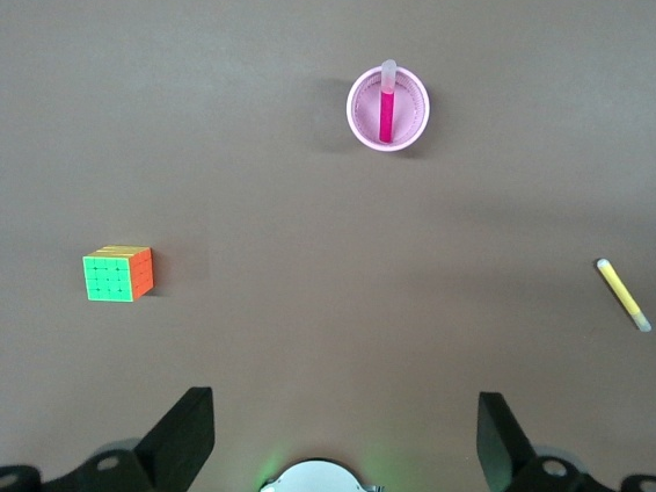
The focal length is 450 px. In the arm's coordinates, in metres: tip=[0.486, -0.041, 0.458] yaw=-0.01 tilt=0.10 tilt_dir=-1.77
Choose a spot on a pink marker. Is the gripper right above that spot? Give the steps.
Pink marker: pixel (390, 67)
Spot straight below the gripper: (373, 230)
Error right in the image ≈ 0.024 m
Error up in the image ≈ 0.188 m
Image right, in the arm's axes = (cos(yaw), sin(yaw)) = (cos(-0.01), sin(-0.01)) = (1.000, -0.010)
Image up, in the arm's axes = (-sin(yaw), cos(yaw)) = (0.010, 1.000)
Move = error right × image right + error up × image up = 0.024 × (1.000, -0.010) + 0.188 × (0.010, 1.000) = (0.026, 0.188) m
Goal = tip + move = (0.486, -0.041) + (0.026, 0.188) = (0.512, 0.147) m
Length of the move = √(0.026² + 0.188²) = 0.190 m
Lined up (within 0.02 m)? 0.190 ≥ 0.02, so no
